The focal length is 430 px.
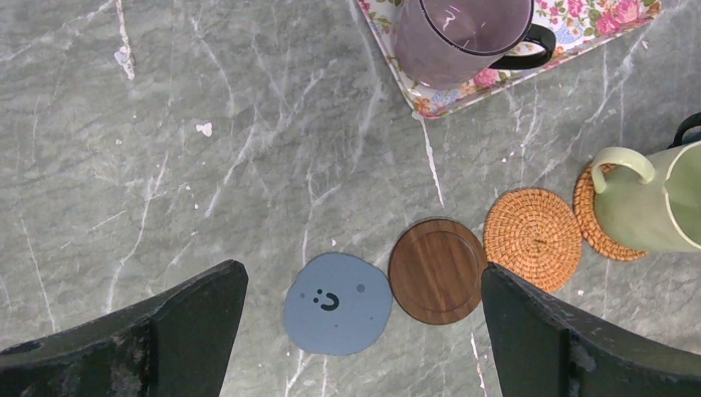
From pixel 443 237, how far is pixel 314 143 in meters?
0.135

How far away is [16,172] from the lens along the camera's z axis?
32.9 cm

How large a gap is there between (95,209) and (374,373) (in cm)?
25.1

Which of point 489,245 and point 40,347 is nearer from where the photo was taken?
point 40,347

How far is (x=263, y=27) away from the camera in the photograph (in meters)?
0.370

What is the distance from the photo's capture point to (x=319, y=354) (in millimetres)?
349

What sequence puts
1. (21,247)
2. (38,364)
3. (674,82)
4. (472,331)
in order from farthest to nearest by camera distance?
1. (674,82)
2. (472,331)
3. (21,247)
4. (38,364)

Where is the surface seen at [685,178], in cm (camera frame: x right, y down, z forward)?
(29.9, -1.8, 36.6)

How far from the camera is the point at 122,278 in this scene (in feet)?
1.091

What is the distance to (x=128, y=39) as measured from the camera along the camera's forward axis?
352mm

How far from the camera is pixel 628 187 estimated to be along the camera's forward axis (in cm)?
34.5

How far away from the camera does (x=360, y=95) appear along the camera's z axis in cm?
37.7

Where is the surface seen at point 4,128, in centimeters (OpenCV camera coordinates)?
(-25.1, -5.1, 33.2)

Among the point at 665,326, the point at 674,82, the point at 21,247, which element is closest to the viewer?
the point at 21,247

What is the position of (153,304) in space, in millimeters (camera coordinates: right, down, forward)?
(-46, 25, 104)

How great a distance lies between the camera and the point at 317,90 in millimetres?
372

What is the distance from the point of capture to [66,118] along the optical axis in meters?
0.339

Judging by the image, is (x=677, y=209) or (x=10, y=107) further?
(x=677, y=209)

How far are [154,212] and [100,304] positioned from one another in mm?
77

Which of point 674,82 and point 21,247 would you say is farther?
point 674,82

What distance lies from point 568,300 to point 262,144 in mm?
310

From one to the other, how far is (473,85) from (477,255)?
0.154 m

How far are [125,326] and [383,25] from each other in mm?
352
